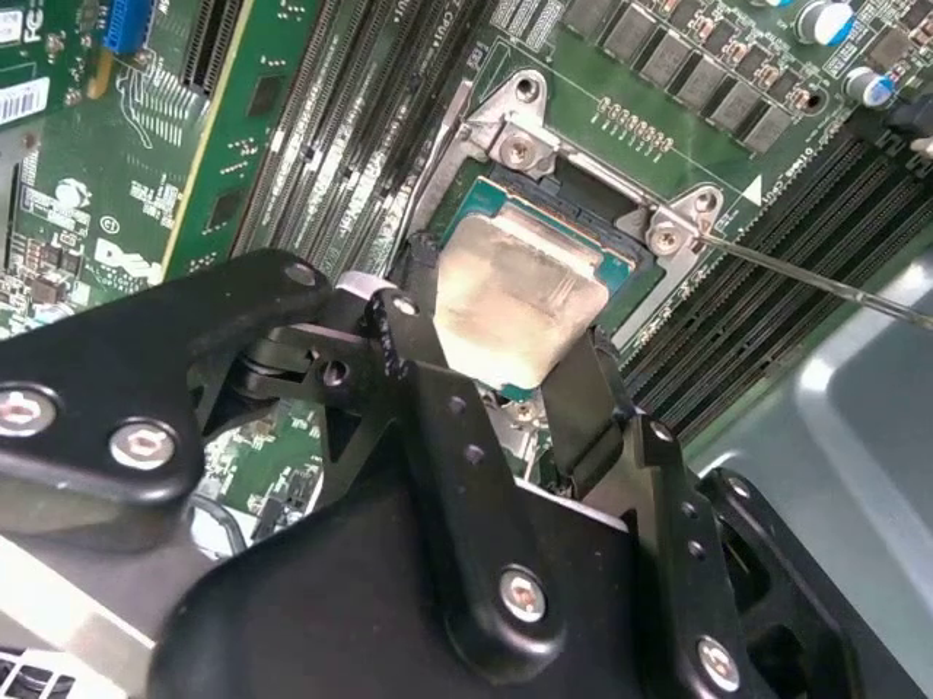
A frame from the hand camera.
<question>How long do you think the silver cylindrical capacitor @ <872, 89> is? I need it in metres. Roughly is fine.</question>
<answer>0.01 m</answer>
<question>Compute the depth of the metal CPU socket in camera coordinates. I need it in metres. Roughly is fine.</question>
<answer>0.14 m</answer>
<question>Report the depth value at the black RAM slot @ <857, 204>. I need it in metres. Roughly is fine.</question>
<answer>0.15 m</answer>
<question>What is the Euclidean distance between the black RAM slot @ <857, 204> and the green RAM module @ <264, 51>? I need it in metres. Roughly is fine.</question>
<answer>0.15 m</answer>
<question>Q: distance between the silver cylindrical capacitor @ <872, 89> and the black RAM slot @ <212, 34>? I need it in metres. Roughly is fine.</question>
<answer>0.15 m</answer>
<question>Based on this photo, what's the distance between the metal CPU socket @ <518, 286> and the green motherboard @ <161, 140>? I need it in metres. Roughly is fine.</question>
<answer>0.10 m</answer>
